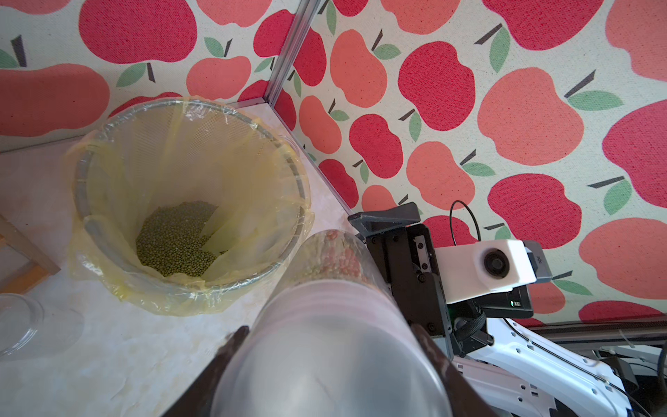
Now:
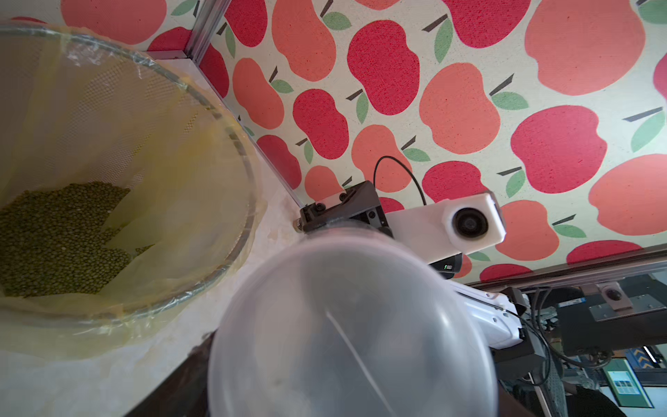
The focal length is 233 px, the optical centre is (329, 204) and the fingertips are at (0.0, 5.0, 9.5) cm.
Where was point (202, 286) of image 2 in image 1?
[257, 277]
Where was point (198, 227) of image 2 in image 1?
[261, 233]
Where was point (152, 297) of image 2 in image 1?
[223, 280]
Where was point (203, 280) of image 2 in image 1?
[259, 272]
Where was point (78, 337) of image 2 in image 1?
[177, 297]
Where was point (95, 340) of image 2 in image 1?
[187, 302]
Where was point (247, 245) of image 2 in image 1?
[295, 248]
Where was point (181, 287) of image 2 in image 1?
[244, 276]
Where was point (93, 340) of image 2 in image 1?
[186, 302]
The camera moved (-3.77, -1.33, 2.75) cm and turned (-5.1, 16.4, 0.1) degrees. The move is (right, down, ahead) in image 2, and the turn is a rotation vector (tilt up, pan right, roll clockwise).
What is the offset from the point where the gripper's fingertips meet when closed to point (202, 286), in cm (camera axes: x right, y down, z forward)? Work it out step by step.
Match in image 1: (257, 277)
Lens distortion: small
Without the rotation = (257, 277) rotated by (5.1, -16.4, -0.1) degrees = (178, 264)
Disparity in x = 178 - 202 = -24 px
Pixels from centre = 178 - 329 = -151 px
Depth = (focal length * move right - pixels from centre * move ahead) / disparity = (233 * (-3.77) - (-151) * 2.75) / (-24) = (-878.41 - (-415.25)) / (-24) = -463.16 / (-24) = 19.3 cm
Right of the camera ~ -10.5 cm
Down from the camera ~ 6.4 cm
Offset = (right, down, depth) - fingertips = (-10.5, 6.4, 19.3) - (0.0, 5.0, 9.5) = (-10.5, 1.4, 9.8) cm
Would the fingertips close on that exact spot? no
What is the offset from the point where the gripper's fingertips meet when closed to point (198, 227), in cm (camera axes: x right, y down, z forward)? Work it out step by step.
Match in image 1: (261, 233)
Lens distortion: small
Without the rotation = (261, 233) rotated by (5.1, -16.4, -0.1) degrees = (181, 215)
Disparity in x = 181 - 198 = -17 px
Pixels from centre = 181 - 329 = -148 px
Depth = (focal length * move right - pixels from centre * move ahead) / disparity = (233 * (-3.77) - (-148) * 2.75) / (-17) = (-878.41 - (-407)) / (-17) = -471.41 / (-17) = 27.7 cm
Right of the camera ~ -15.5 cm
Down from the camera ~ 2.5 cm
Offset = (right, down, depth) - fingertips = (-15.5, 2.5, 27.7) - (0.0, 5.0, 9.5) = (-15.5, -2.5, 18.2) cm
Would the fingertips close on that exact spot? no
